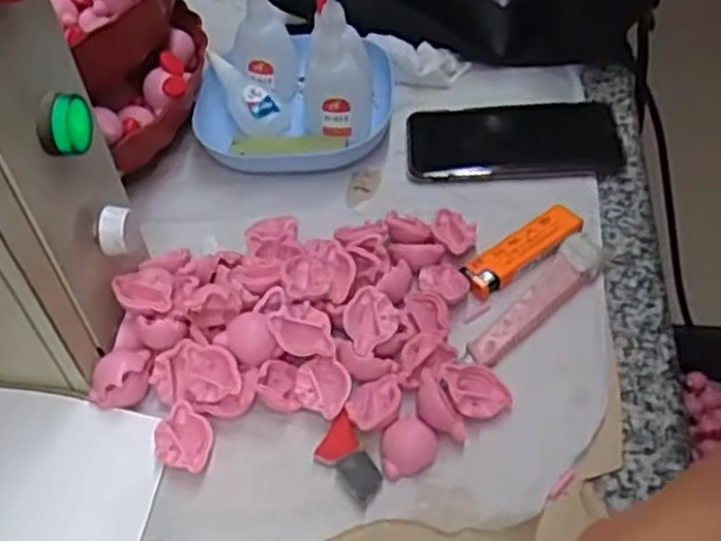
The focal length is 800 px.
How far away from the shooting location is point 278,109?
0.567 m

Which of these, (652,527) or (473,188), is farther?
(473,188)

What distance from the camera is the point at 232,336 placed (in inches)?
16.52

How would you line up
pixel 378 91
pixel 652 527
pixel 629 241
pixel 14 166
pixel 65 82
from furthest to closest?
pixel 378 91 > pixel 629 241 > pixel 65 82 > pixel 14 166 > pixel 652 527

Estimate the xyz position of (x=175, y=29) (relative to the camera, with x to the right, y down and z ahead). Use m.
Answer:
(-0.138, -0.178, 0.587)

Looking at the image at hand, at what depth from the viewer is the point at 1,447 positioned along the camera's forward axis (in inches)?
15.48

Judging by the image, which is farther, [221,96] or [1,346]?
[221,96]

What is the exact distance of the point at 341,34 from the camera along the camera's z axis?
53.0 centimetres

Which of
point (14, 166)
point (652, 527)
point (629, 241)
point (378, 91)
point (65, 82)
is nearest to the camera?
point (652, 527)

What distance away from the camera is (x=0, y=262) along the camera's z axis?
1.118ft

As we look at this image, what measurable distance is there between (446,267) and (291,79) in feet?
0.714

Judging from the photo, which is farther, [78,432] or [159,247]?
[159,247]

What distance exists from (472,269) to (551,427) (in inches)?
4.14

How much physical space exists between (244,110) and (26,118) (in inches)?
9.08

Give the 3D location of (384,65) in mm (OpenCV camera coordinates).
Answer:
(17, -151, 594)

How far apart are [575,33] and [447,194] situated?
16.6cm

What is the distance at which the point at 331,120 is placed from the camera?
1.789ft

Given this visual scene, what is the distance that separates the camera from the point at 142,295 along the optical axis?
428mm

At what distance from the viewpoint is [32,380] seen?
1.374ft

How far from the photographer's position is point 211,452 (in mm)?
401

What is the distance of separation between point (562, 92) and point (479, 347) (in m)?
0.235

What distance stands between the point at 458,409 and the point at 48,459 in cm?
21.0

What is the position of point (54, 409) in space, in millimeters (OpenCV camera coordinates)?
(-161, 73, 409)
